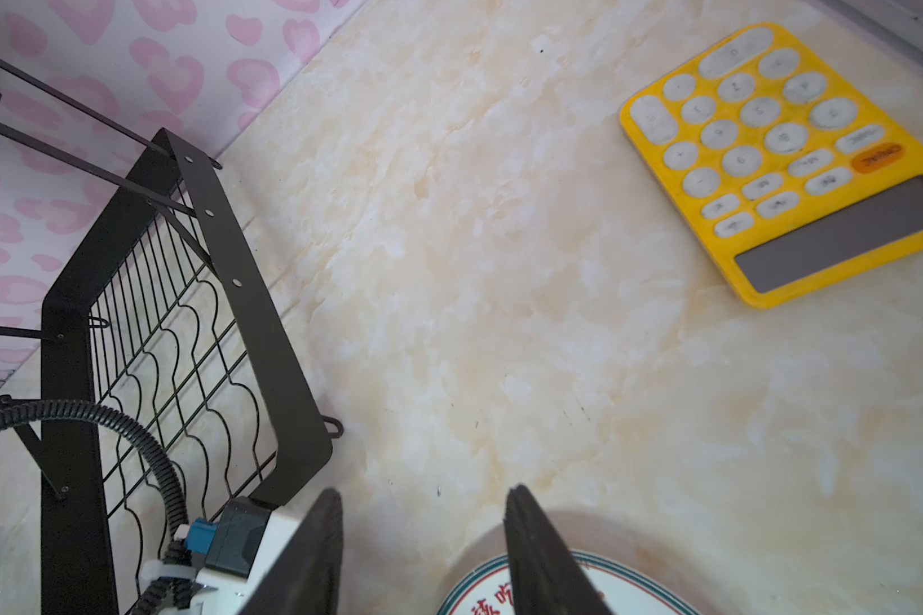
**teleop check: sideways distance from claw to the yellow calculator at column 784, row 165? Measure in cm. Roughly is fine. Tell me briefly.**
Maybe 18 cm right.

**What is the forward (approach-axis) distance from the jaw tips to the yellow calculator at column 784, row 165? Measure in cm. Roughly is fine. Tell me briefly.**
It's 13 cm.

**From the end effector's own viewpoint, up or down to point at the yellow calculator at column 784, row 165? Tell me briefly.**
Move up in the image.

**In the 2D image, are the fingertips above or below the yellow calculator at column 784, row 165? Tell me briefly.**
In the 2D image, the fingertips are below the yellow calculator at column 784, row 165.

